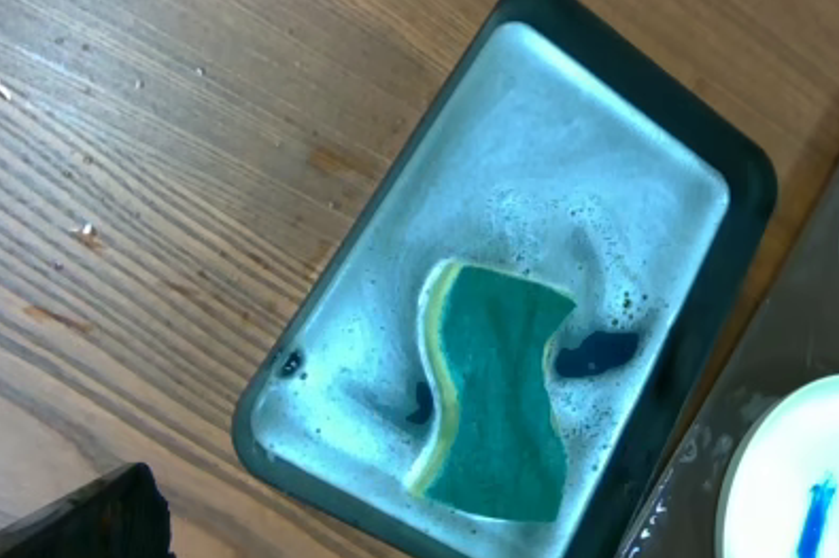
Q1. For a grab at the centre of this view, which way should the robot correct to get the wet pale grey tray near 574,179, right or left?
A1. right

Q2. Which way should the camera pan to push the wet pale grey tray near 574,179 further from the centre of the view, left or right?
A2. left

